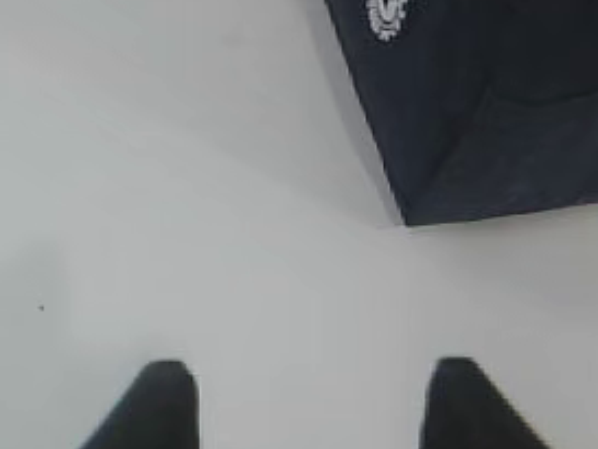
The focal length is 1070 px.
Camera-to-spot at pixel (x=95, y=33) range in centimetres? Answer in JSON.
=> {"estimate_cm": 44.1}
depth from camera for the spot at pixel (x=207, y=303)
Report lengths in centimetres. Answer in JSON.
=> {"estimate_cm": 37.8}
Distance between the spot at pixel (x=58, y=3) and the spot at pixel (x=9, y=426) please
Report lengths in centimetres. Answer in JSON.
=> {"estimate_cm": 18.6}
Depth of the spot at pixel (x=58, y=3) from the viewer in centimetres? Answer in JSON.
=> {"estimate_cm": 44.8}
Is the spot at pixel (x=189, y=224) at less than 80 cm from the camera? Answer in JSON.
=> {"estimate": true}
